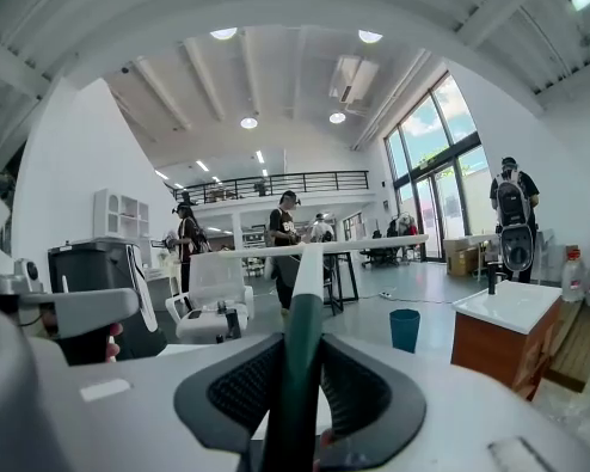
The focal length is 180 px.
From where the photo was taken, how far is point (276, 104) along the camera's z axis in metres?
5.67

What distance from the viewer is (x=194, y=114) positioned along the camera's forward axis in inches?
219.49

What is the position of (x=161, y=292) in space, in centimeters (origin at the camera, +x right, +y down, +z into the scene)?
(-222.1, 90.7, 252.4)

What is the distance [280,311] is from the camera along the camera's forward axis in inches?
91.49

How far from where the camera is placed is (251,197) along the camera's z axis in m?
6.20

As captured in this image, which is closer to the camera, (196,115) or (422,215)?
(422,215)

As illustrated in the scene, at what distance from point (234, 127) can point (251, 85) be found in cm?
207.0

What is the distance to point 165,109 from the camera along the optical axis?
4828mm

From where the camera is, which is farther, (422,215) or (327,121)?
(327,121)

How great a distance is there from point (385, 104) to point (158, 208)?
6167mm

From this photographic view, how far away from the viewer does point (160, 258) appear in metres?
2.97

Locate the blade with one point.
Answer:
(331, 250)

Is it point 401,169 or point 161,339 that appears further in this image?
point 401,169

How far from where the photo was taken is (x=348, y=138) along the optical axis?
6.67 m

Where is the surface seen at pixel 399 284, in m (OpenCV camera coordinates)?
(1.737, 0.808, 2.642)

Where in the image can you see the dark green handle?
[292, 386]

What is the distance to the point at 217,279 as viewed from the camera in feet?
4.46

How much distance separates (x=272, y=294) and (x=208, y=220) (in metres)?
4.66

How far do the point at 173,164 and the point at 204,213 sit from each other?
2664 millimetres
